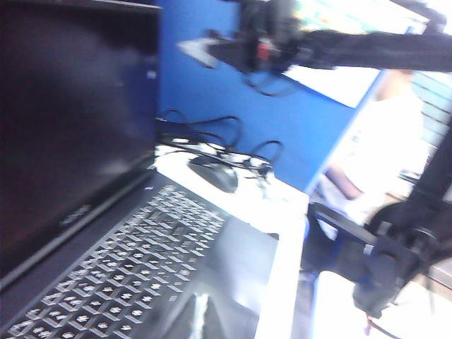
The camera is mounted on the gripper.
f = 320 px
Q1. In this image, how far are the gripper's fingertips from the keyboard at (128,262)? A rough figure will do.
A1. 11 inches

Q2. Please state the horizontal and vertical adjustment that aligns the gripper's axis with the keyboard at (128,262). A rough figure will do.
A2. Left by 4 inches; down by 7 inches

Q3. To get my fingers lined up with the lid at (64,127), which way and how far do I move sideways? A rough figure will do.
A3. Left by 6 inches

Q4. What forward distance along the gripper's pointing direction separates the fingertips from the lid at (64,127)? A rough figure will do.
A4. 9 inches

